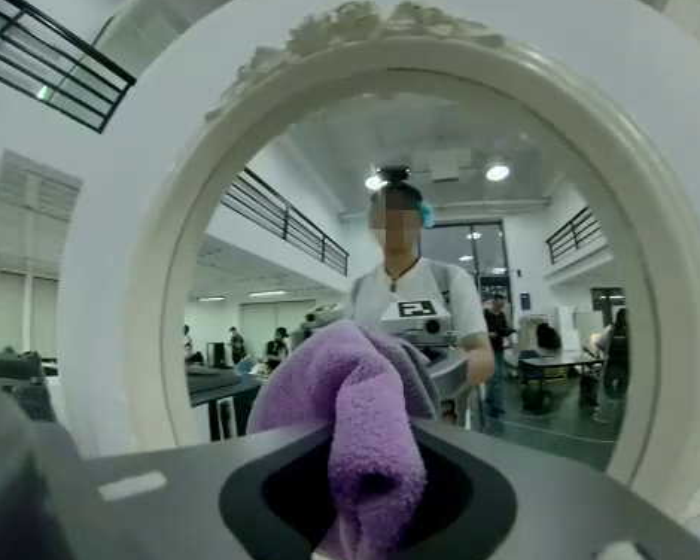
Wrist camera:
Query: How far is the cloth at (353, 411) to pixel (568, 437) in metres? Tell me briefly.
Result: It comes to 3.25 m.
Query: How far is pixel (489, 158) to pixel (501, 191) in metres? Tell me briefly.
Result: It comes to 1.25 m.
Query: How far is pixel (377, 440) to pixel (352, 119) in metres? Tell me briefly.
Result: It comes to 5.12 m.
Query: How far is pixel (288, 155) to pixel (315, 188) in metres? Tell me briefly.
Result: It comes to 1.12 m.
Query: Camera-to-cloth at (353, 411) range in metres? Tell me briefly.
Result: Depth: 0.08 m.
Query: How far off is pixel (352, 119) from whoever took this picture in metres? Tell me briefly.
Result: Around 4.04 m.
